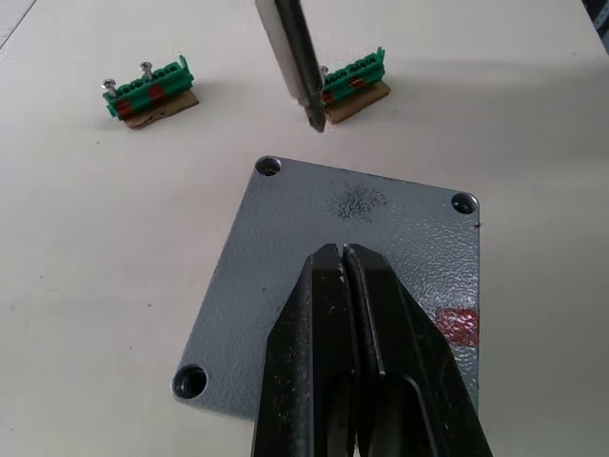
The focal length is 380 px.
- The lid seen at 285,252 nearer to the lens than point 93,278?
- yes
